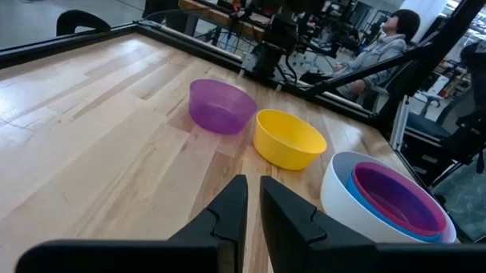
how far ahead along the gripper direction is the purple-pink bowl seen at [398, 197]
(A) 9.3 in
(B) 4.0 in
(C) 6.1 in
A

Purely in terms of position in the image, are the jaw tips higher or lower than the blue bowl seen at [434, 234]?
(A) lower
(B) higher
B

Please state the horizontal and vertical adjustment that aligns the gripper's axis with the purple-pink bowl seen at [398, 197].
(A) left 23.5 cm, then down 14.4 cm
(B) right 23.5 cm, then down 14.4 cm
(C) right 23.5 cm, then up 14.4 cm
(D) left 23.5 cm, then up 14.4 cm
B

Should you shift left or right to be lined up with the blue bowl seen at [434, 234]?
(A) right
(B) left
A

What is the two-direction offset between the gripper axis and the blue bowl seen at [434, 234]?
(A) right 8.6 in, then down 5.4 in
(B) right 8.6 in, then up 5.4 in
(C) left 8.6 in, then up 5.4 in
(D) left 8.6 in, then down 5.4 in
A

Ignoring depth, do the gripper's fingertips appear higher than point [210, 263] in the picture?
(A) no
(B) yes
B

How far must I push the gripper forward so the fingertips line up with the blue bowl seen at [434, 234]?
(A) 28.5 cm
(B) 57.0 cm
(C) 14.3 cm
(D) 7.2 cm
C

